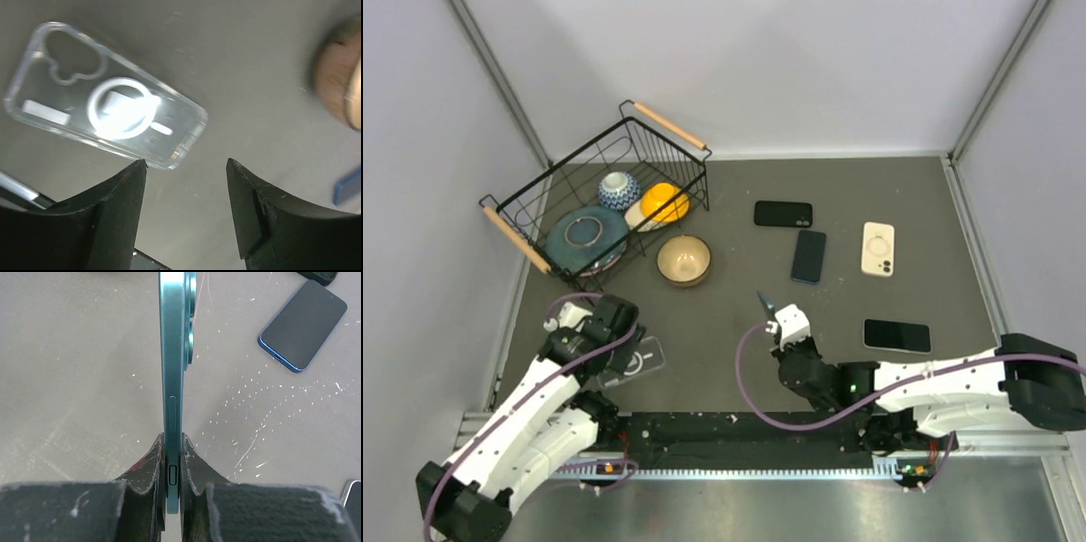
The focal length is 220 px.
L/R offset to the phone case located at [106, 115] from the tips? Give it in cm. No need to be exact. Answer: Left 7 centimetres
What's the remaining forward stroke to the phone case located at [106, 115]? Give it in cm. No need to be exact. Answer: About 5 centimetres
